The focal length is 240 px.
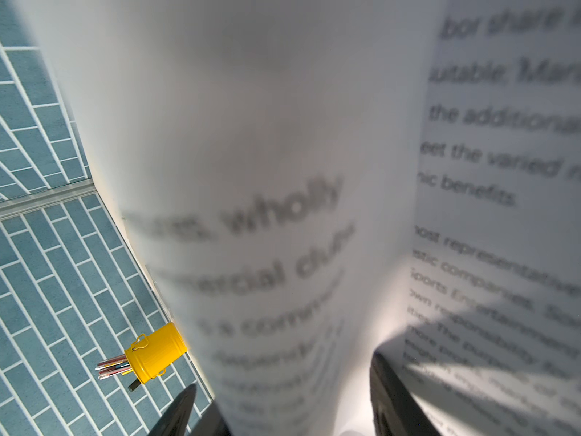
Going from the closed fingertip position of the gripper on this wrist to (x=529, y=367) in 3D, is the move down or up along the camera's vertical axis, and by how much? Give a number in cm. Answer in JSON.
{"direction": "up", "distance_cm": 2.2}

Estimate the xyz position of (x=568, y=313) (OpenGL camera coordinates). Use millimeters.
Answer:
(53, -17, -42)

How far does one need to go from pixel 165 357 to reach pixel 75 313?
297mm

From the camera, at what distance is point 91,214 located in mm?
785

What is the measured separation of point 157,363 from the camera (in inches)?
24.74

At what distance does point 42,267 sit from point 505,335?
3.188ft

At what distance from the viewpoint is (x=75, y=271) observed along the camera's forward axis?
0.736m

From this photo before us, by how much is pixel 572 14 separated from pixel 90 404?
100.4 centimetres

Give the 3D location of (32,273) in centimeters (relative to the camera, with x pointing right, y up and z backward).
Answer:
(-67.6, -13.8, -69.2)

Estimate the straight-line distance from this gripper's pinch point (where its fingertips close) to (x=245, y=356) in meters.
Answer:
0.043

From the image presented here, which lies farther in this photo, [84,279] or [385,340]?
[84,279]

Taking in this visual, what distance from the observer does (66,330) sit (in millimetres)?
698

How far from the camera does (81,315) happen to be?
0.720m

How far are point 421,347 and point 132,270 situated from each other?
0.914 meters

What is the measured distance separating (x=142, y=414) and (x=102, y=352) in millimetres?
206

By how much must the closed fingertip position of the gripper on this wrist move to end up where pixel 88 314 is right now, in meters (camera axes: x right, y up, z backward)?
(-0.576, -0.202, -0.634)

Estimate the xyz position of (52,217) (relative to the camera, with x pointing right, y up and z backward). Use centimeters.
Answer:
(-66.5, 0.0, -74.0)

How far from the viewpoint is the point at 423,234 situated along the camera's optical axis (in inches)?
2.36

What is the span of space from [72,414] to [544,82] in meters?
1.006

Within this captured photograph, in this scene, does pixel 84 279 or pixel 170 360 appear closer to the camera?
pixel 170 360

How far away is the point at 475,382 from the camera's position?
0.062 m

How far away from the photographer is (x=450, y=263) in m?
0.056

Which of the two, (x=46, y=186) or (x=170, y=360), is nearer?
(x=170, y=360)

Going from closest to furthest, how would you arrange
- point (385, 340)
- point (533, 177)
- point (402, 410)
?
1. point (533, 177)
2. point (402, 410)
3. point (385, 340)

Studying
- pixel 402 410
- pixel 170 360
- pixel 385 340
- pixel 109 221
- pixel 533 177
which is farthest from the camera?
pixel 109 221

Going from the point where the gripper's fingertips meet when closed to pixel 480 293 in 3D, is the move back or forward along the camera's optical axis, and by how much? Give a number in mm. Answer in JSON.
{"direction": "back", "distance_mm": 39}

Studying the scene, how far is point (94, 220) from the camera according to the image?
786 millimetres
